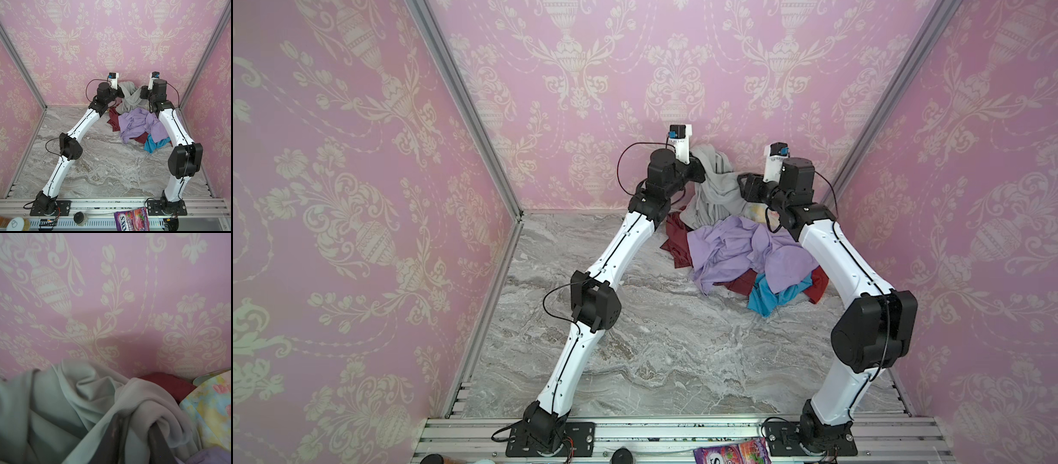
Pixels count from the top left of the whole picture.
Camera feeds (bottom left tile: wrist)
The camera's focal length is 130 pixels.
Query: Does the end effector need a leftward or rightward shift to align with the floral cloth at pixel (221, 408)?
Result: Right.
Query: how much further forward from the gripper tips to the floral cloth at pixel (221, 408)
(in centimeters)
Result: 14.9 cm.
